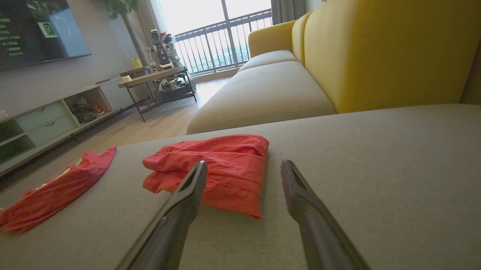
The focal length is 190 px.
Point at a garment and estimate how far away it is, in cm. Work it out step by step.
Pixel: (233, 153)
Edges: (143, 164), (263, 177)
Apparent size = √((263 - 143)² + (177 - 164)²) = 121 px
True size ≈ 16.3 cm
Distance from the camera = focal length × true size / apparent size = 190 × 16.3 / 121 = 25.6 cm
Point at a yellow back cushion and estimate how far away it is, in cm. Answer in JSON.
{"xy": [389, 49], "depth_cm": 46.0}
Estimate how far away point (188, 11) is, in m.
3.596
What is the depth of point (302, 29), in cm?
148.0
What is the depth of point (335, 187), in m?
0.234
